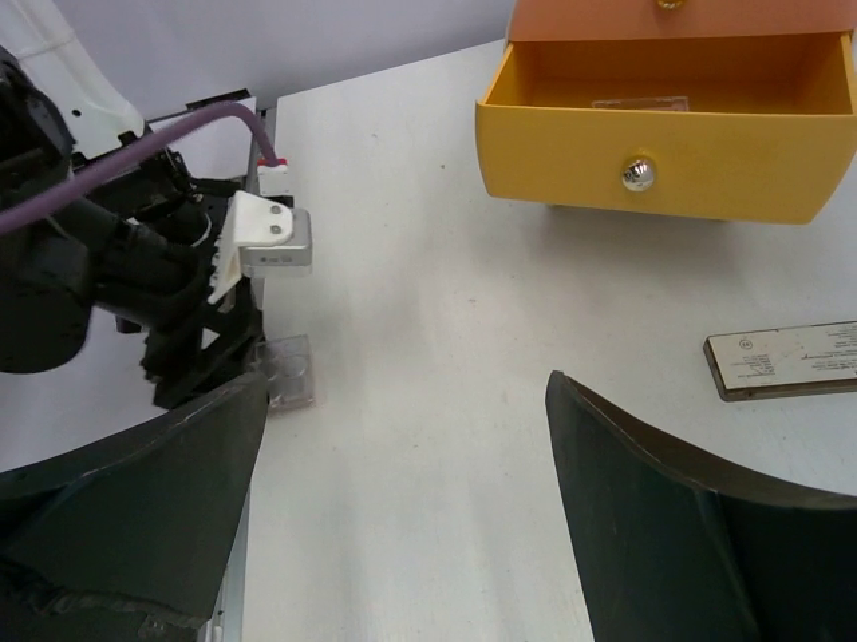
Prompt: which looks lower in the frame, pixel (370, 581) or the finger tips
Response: Pixel (370, 581) is lower in the frame.

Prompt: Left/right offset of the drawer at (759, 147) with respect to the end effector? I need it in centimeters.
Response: Maybe 19.7cm right.

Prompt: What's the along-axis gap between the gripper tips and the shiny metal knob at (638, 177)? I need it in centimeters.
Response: Around 20.5cm forward.

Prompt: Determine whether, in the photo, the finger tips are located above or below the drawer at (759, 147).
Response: The finger tips appear below the drawer at (759, 147) in the photo.

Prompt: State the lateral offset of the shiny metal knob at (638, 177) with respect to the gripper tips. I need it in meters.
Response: My estimate is 0.138m right.

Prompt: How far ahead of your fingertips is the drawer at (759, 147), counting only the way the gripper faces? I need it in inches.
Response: 7.6in from the fingertips.

